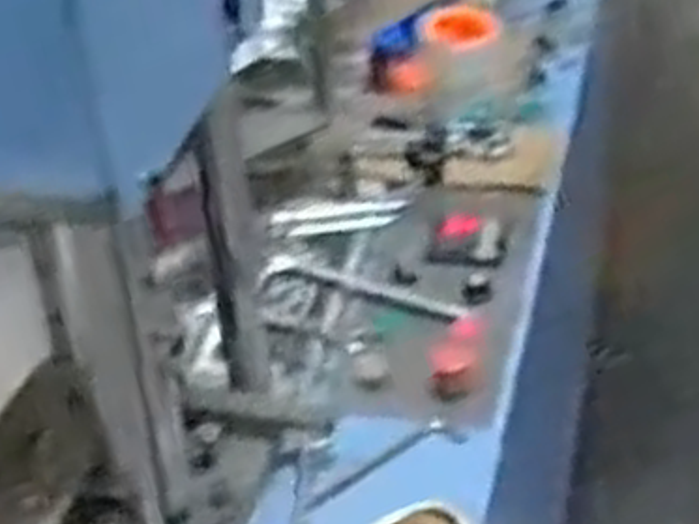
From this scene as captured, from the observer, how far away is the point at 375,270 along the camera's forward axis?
1.364 m

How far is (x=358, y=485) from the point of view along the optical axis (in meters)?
1.105

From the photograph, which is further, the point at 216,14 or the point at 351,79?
the point at 351,79

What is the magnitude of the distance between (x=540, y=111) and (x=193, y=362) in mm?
638

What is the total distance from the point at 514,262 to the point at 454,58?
0.428 m

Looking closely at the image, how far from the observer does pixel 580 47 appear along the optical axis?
5.795ft

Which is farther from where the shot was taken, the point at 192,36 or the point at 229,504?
the point at 229,504

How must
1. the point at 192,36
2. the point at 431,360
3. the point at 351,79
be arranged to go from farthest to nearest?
the point at 351,79, the point at 431,360, the point at 192,36

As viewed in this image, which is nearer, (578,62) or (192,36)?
(192,36)

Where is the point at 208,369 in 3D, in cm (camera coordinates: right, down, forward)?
(-11.7, 9.0, 121.0)

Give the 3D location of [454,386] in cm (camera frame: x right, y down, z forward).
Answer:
(8.7, 10.4, 121.7)

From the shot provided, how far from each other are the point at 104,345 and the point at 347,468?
0.303 metres

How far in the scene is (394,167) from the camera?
4.801 ft

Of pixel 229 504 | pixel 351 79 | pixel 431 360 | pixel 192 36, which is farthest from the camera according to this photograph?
pixel 351 79

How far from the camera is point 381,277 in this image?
1348 mm

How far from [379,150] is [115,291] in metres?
0.634

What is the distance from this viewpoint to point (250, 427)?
114.6 centimetres

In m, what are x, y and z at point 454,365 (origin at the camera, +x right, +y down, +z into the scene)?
(0.088, 0.087, 1.226)

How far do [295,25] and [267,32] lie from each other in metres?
0.052

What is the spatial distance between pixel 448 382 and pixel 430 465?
11.3 cm

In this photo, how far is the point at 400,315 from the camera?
1291mm

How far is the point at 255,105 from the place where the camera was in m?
1.481

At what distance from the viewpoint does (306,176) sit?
1473 millimetres
